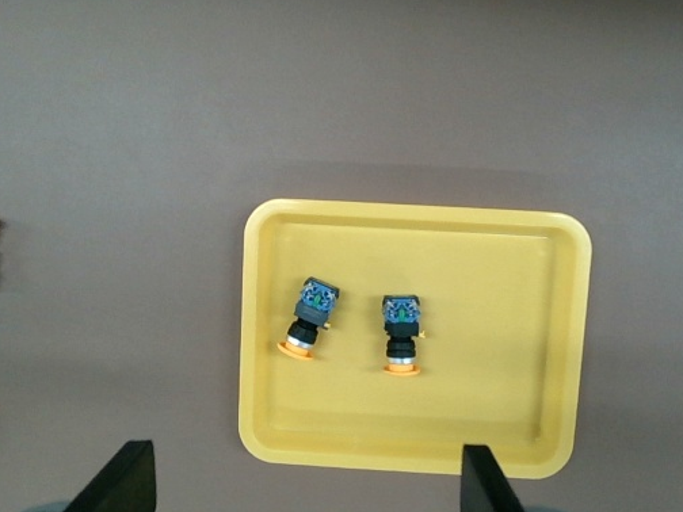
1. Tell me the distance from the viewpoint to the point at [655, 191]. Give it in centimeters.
The camera is 51.2 centimeters from the point at [655, 191].
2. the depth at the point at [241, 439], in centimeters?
Maybe 55.4 centimeters.
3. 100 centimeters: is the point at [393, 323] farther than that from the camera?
No.
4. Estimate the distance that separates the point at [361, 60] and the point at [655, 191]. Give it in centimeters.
~31.9 centimeters
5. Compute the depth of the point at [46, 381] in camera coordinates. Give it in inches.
It's about 22.1 inches away.
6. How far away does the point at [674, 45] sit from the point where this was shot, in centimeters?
Roughly 50.2 centimeters.
